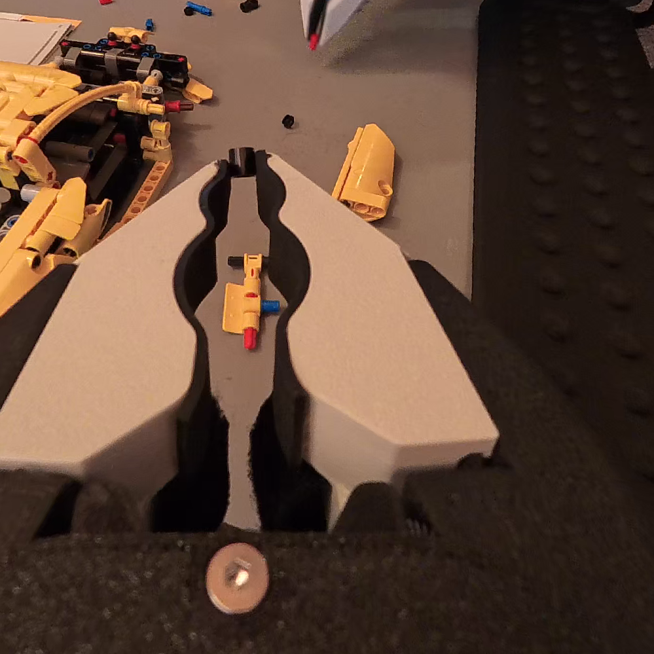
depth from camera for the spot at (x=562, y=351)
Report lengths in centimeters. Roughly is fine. 21
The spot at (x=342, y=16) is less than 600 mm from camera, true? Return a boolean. true
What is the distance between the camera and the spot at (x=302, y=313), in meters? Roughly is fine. 0.09
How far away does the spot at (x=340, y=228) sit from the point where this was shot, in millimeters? 104
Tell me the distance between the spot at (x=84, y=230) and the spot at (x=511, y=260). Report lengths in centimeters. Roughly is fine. 18
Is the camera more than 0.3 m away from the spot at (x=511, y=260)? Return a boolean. false
